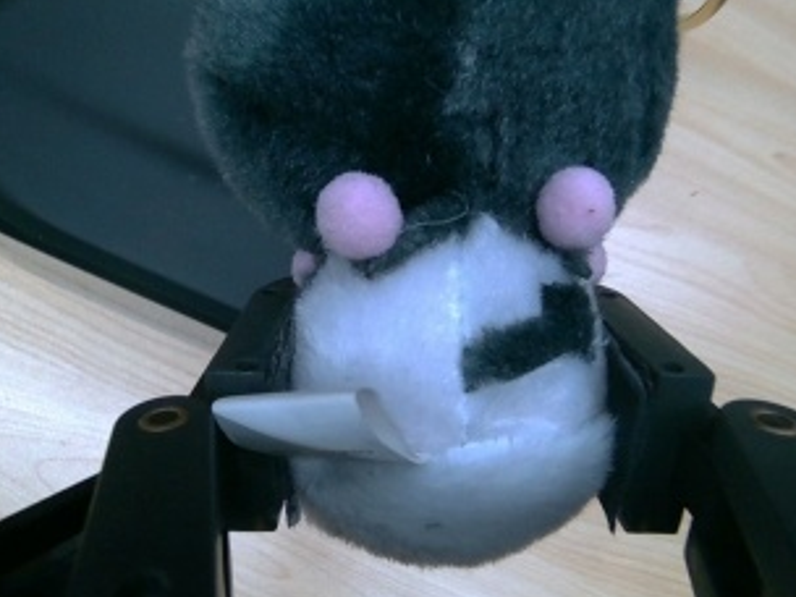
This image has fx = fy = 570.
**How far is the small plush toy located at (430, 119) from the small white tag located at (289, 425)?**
4.2 centimetres

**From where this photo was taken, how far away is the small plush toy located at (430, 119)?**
7.0 centimetres

